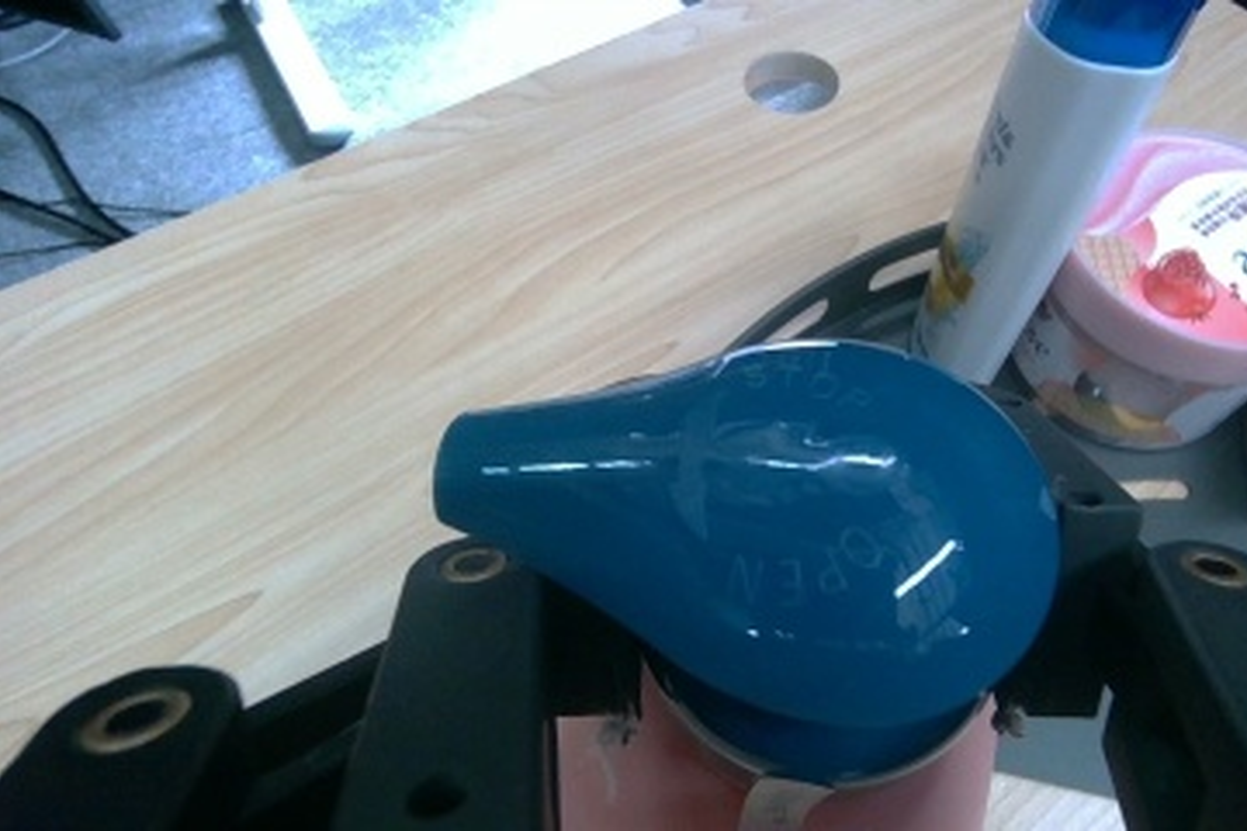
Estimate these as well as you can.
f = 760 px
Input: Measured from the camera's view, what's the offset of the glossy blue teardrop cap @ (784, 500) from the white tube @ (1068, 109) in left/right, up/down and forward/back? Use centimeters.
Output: 7.7cm to the left, then 8.3cm down, then 11.2cm back
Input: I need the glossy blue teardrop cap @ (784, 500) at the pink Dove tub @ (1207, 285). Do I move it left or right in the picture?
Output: Right
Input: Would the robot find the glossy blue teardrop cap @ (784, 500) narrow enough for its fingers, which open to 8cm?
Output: Yes
